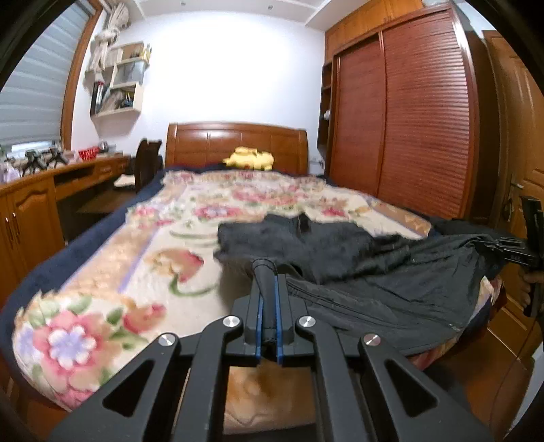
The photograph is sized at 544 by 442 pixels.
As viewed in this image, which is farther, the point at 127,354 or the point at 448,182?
the point at 448,182

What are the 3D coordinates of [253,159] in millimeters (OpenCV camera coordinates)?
(-157, -597, 1806)

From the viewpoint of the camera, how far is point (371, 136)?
4.298ft

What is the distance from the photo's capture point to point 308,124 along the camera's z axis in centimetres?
212.9

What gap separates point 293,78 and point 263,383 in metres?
2.510

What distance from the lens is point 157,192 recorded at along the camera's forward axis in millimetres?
1109

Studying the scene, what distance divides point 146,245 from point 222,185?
3.100 ft

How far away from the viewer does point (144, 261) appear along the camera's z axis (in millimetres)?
445

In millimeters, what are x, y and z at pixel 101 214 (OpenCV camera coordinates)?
(-1021, -68, 957)

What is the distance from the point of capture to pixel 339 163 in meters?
1.761

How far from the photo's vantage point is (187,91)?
1.686 metres

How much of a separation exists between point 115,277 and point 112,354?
22.6 cm

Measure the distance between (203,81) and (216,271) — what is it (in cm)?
209.1

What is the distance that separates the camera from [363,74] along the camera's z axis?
1.238 metres

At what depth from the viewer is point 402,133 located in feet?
3.318

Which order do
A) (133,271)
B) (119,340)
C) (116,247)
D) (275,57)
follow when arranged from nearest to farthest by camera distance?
(119,340) → (133,271) → (116,247) → (275,57)

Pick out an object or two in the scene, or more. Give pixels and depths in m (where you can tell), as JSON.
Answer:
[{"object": "red-brown louvred wardrobe", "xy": [408, 125], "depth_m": 0.955}, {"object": "wooden desk", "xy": [44, 197]}, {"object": "black jacket", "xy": [367, 272]}, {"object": "yellow plush toy", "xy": [250, 157], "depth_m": 1.805}, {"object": "wooden headboard", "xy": [237, 143], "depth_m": 1.931}]

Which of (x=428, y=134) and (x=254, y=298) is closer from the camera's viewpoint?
(x=254, y=298)
